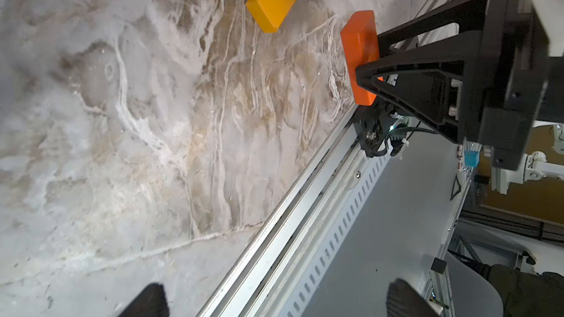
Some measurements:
Does aligning the hand with the long orange building block near 359,35 involve moving right? Reply YES or NO.
YES.

Approach-axis distance from fingertips to the long orange building block near 359,35, please. A rough figure will do.
Around 148 mm.

